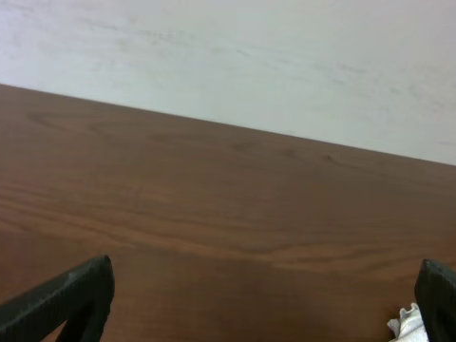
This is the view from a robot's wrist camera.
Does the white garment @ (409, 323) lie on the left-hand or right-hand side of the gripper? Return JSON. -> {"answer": "right"}
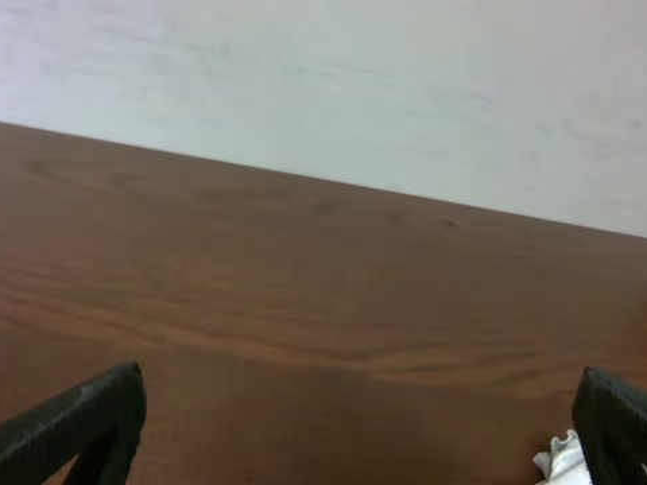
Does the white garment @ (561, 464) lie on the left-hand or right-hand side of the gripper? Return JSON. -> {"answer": "right"}
